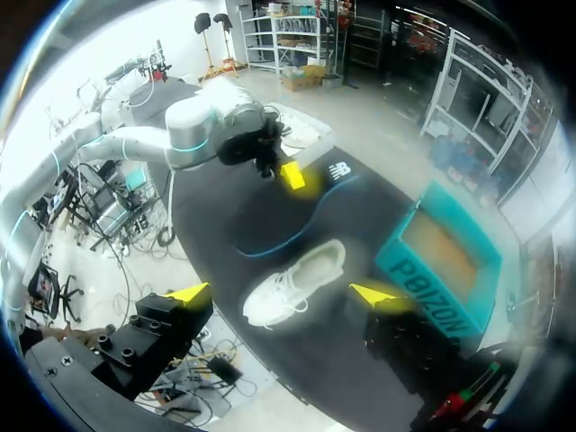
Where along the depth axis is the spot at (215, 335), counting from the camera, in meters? 0.951 meters
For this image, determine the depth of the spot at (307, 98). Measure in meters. 2.575 meters
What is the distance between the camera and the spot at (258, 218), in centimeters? 58.6 centimeters
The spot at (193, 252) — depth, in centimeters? 54.1 centimeters
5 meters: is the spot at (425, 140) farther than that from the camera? No
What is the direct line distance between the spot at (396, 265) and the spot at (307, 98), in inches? 116.7 inches
